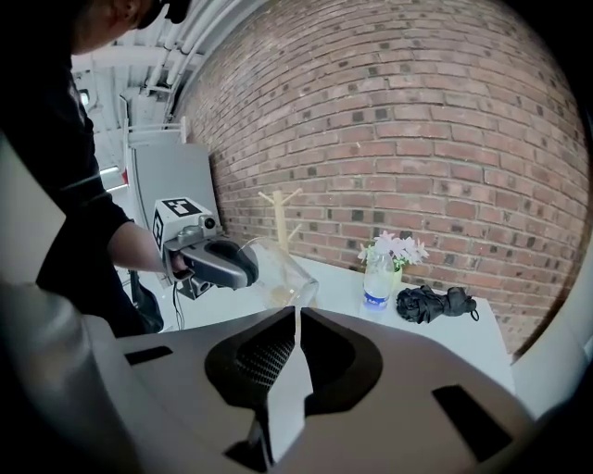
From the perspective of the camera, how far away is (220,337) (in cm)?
5.7

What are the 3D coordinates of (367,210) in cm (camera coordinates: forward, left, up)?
(47.6, -25.7, 10.2)

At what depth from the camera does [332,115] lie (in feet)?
1.364

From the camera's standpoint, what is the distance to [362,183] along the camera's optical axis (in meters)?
0.452

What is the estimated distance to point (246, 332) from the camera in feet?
0.212

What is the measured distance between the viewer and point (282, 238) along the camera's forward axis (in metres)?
0.335

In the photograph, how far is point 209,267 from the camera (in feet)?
0.472

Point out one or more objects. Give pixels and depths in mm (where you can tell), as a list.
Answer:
- mug tree [281, 218]: 319 mm
- glass cup [277, 269]

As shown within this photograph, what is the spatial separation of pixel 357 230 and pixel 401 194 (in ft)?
0.675

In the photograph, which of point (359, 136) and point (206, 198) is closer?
point (359, 136)

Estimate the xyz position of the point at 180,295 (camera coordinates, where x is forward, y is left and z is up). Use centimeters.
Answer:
(46.5, 49.3, -24.3)

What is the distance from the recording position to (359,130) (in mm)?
388

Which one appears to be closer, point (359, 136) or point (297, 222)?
point (359, 136)

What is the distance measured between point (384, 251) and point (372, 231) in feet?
0.859

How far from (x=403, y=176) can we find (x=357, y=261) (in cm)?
36.8

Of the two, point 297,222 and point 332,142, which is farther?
point 297,222

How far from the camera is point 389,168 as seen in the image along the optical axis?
383mm
